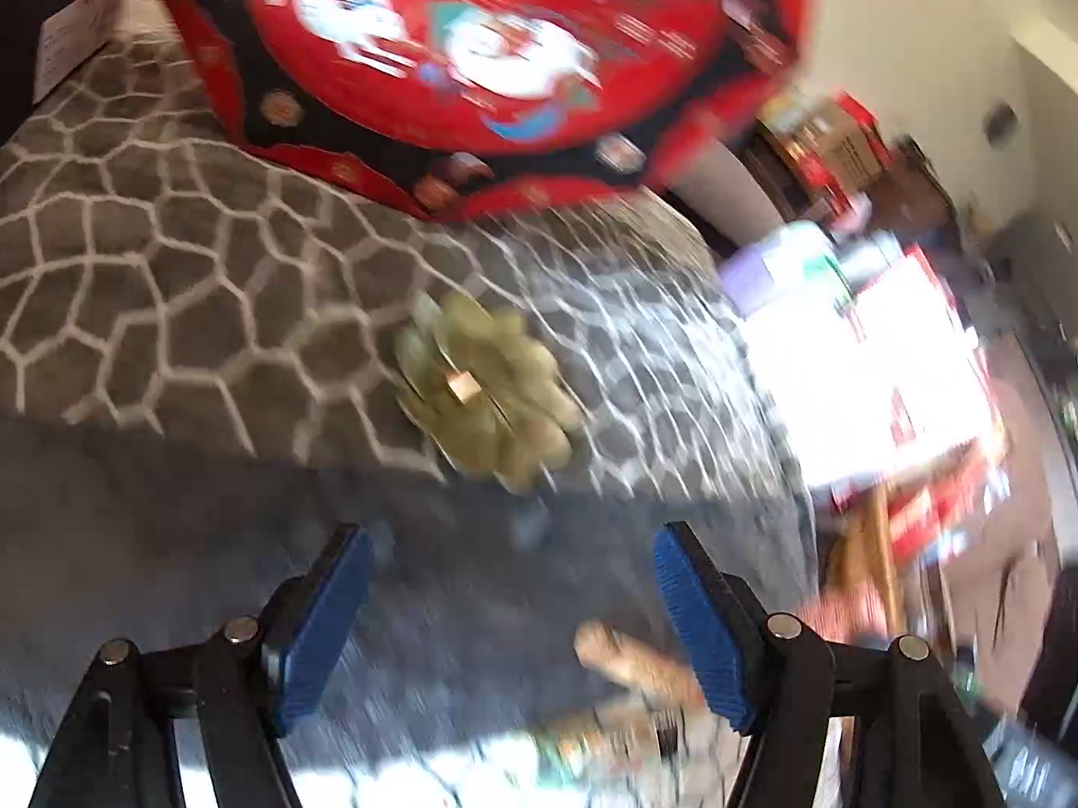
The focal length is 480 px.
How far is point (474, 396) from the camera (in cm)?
19.0
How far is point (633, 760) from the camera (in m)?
0.153
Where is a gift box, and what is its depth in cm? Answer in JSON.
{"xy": [503, 26], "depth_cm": 13.5}
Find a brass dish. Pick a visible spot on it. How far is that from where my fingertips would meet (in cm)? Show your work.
Where the fingertips would meet: pixel (515, 532), depth ≈ 13.1 cm
Brass dish: pixel (487, 399), depth ≈ 19.4 cm
Forward = object depth − fingertip depth = 19.4 − 13.1 = 6.3 cm
Right of the fingertips ≈ -1.1 cm
Down from the fingertips ≈ -3.8 cm
Distance = √(forward² + right² + down²) = √(6.3² + (-1.1)² + (-3.8)²) = 7.4 cm
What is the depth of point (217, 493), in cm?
11.6
